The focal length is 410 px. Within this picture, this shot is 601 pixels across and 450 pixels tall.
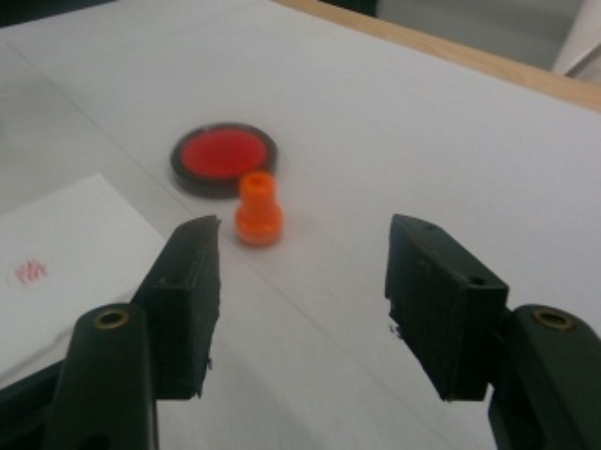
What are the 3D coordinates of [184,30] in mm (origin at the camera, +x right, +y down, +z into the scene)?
(-129, -217, 444)

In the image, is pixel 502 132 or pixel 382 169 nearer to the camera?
pixel 382 169

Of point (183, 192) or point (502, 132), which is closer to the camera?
point (183, 192)

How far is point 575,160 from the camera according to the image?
0.287m

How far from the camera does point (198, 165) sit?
25.1 centimetres

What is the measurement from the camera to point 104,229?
0.226 metres

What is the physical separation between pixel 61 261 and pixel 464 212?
0.228 meters

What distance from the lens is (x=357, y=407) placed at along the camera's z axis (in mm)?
163

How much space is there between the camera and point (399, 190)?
10.18 inches

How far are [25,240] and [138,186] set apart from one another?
0.071 meters

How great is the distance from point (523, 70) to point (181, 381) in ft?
1.551

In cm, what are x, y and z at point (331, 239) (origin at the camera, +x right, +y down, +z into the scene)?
(1.7, 0.8, 22.7)

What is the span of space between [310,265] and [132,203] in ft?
0.384

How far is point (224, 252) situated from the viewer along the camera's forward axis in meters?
0.218

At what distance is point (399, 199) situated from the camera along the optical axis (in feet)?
0.830

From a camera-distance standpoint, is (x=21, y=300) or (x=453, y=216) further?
(x=453, y=216)

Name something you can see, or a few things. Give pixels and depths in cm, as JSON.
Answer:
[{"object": "small orange stamp", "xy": [260, 209], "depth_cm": 20.8}]

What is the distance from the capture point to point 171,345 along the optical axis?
0.234ft
